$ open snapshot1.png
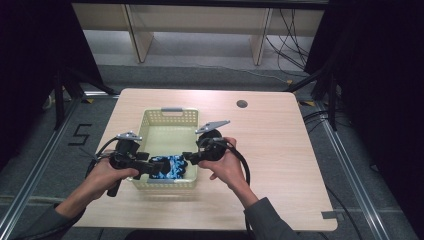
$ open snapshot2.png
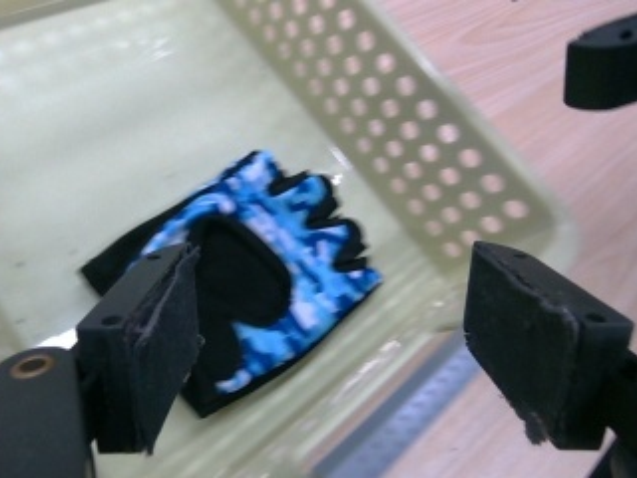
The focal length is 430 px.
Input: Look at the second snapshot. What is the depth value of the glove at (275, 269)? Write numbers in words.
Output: Twenty centimetres
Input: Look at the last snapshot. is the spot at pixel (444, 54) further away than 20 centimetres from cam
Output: Yes
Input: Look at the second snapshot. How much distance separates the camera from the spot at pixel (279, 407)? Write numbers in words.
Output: Twenty centimetres
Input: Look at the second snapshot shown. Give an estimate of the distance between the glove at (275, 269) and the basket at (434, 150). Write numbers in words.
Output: Ten centimetres
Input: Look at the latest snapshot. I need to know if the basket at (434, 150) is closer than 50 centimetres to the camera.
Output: Yes
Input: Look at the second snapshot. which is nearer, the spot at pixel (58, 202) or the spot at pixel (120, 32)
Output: The spot at pixel (58, 202)
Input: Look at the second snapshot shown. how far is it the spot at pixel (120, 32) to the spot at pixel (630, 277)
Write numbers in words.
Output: Thirty-six centimetres
